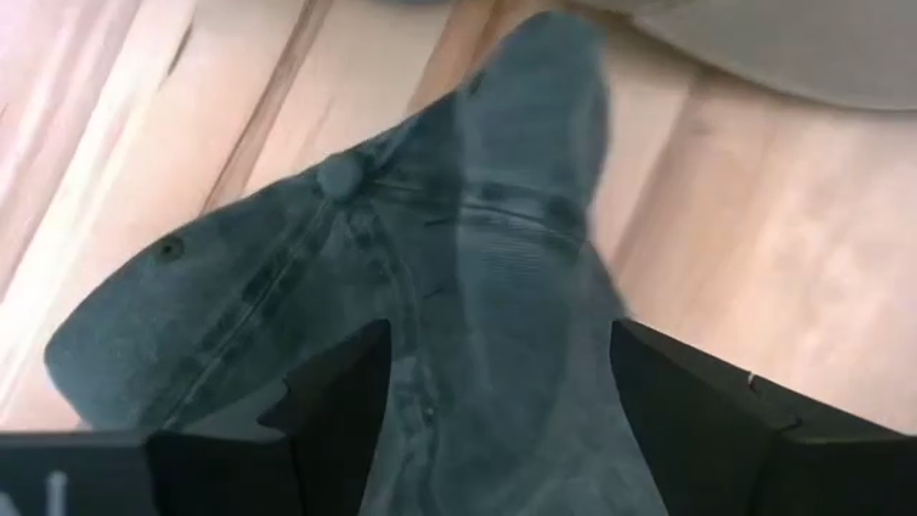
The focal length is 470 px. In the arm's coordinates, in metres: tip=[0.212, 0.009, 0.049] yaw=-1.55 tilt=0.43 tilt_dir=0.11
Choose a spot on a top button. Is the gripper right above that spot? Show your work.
Top button: pixel (340, 175)
Going straight down, the gripper lands at: (498, 328)
Gap right in the image ~ -0.055 m
Gap up in the image ~ 0.053 m
Image right, in the arm's axes = (cos(yaw), sin(yaw)) = (cos(-1.55), sin(-1.55)) = (0.021, -1.000)
Image up, in the arm's axes = (-sin(yaw), cos(yaw)) = (1.000, 0.021)
Move = gap right * image right + gap up * image up = -0.055 * (0.021, -1.000) + 0.053 * (1.000, 0.021) = (0.052, 0.056) m
Goal = tip + move = (0.212, 0.009) + (0.052, 0.056) = (0.264, 0.065) m
Length of the move = sqrt(0.052**2 + 0.056**2) = 0.076 m
Lined up (within 0.02 m)? 0.076 >= 0.02, so no
